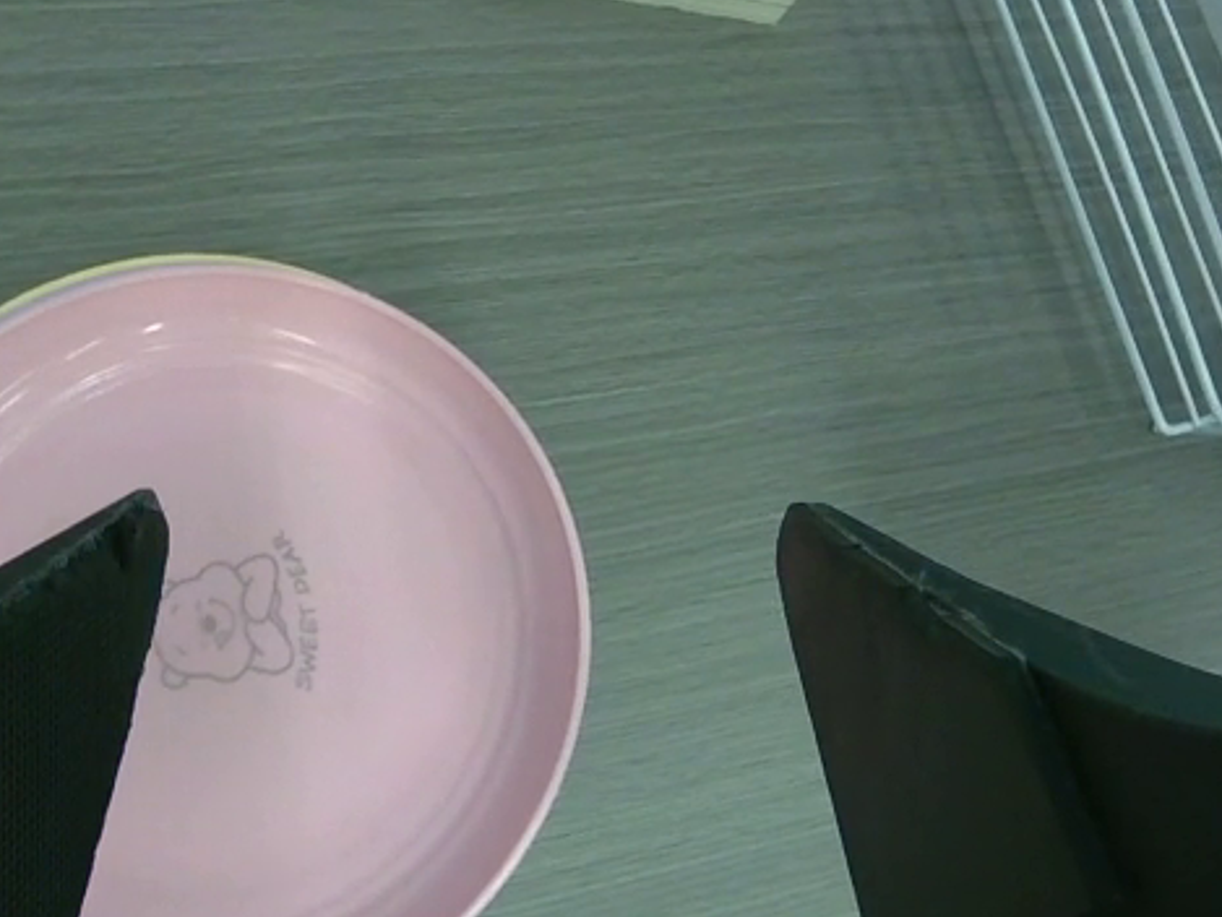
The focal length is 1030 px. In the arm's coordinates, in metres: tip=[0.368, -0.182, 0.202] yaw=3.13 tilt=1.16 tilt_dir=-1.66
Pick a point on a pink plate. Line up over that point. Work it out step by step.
Pink plate: at (360, 702)
Going straight down, the gripper lands at: (393, 601)
Gap right in the picture ≈ -0.009 m
Gap up in the picture ≈ -0.027 m
Picture right, in the arm's axes = (cos(yaw), sin(yaw)) = (cos(3.13), sin(3.13)) = (-1.000, 0.012)
Picture up, in the arm's axes = (-sin(yaw), cos(yaw)) = (-0.012, -1.000)
Move = gap right · picture right + gap up · picture up = -0.009 · (-1.000, 0.012) + (-0.027) · (-0.012, -1.000) = (0.009, 0.027) m
Target = tip + move = (0.368, -0.182) + (0.009, 0.027) = (0.377, -0.155) m
Length of the move = √(0.009² + 0.027²) = 0.028 m
Lined up to begin with (within 0.02 m)? 0.028 ≥ 0.02, so no
